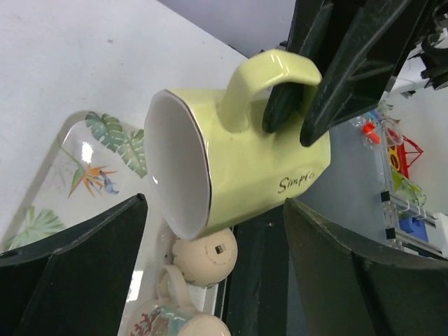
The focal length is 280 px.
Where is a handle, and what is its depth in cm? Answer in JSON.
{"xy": [274, 66], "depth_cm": 10.8}
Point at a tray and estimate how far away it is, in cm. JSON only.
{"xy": [92, 169], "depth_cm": 42.3}
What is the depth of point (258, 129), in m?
0.135
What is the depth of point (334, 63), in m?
0.119
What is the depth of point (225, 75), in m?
0.658
